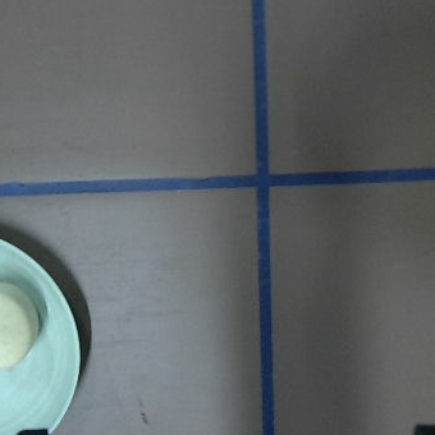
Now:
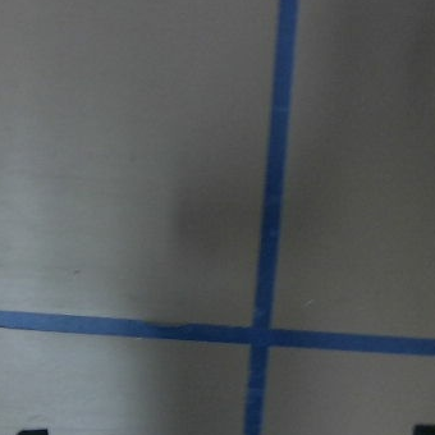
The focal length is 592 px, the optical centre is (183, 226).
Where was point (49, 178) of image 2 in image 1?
[109, 85]
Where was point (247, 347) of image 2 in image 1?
[254, 189]
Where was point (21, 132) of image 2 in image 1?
[88, 56]
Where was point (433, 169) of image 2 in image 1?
[367, 51]
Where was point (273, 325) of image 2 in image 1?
[270, 171]
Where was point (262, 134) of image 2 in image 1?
[249, 40]
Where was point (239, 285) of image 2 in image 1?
[244, 146]
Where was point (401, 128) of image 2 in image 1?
[342, 25]
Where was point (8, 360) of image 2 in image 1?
[92, 215]
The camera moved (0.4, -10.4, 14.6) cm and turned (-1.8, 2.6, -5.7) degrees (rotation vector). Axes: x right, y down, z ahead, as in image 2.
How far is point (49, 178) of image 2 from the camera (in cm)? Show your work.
In image 1: (109, 85)
Lens distortion: small
With the camera's turn undone = (109, 85) rotated by (1.8, -2.6, 5.7) degrees = (96, 56)
Parallax in y = 56 - 178 = -122 px
Pixels from centre = 56 - 226 = -170 px
Depth = (focal length * move down - pixels from centre * move ahead) / parallax = (592 * (-10.4) - (-170) * 14.6) / (-122) = (-6156.8 - (-2482)) / (-122) = -3674.8 / (-122) = 30.1 cm
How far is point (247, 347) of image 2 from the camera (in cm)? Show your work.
In image 1: (254, 189)
Lens distortion: small
With the camera's turn undone = (254, 189) rotated by (1.8, -2.6, 5.7) degrees = (231, 176)
Parallax in y = 176 - 347 = -171 px
Pixels from centre = 176 - 226 = -50 px
Depth = (focal length * move down - pixels from centre * move ahead) / parallax = (592 * (-10.4) - (-50) * 14.6) / (-171) = (-6156.8 - (-730)) / (-171) = -5426.8 / (-171) = 31.7 cm
